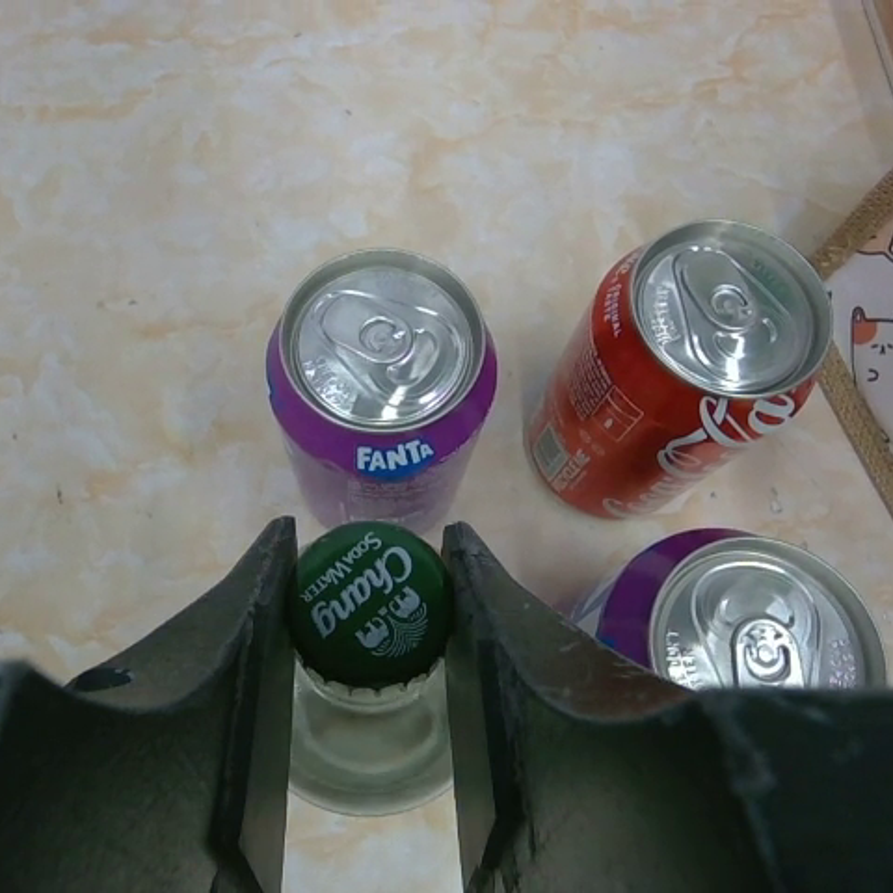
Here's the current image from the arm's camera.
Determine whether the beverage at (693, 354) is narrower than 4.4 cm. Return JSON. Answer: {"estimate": false}
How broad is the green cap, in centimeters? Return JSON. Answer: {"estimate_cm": 2}
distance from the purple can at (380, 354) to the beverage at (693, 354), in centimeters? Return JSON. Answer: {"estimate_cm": 8}
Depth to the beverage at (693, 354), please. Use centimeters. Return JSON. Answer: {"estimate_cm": 19}
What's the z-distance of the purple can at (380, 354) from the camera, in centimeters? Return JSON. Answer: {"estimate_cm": 19}
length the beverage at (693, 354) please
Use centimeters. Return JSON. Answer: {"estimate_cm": 11}
